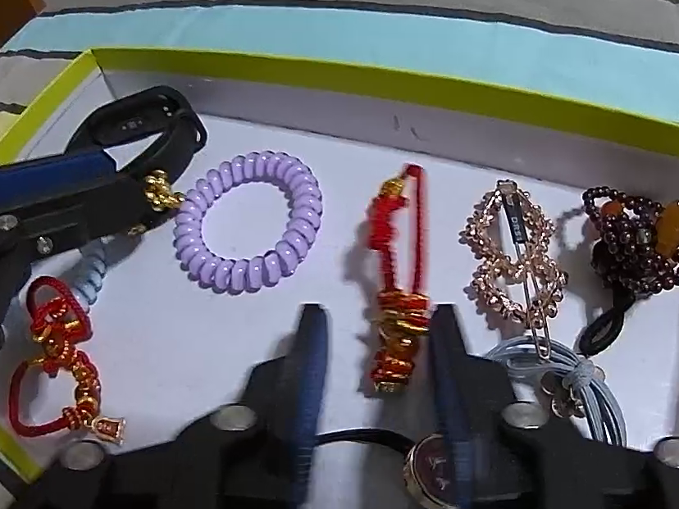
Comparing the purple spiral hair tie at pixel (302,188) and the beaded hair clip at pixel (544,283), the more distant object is the purple spiral hair tie.
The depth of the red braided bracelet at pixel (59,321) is 13.3cm.
